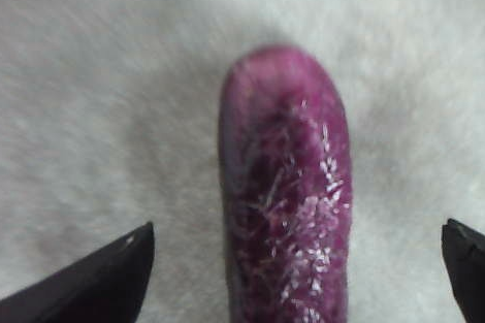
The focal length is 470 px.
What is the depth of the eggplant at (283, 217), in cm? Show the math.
True size: about 4.1 cm
Endpoints: (224, 220), (351, 215)
Apparent size = sqrt((351 - 224)^2 + (220 - 215)^2) = 127 px
Depth = focal length * true size / apparent size = 470 * 4.1 / 127 = 15.2 cm
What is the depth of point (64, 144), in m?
0.18
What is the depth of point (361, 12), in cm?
18.1
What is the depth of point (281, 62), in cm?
15.1
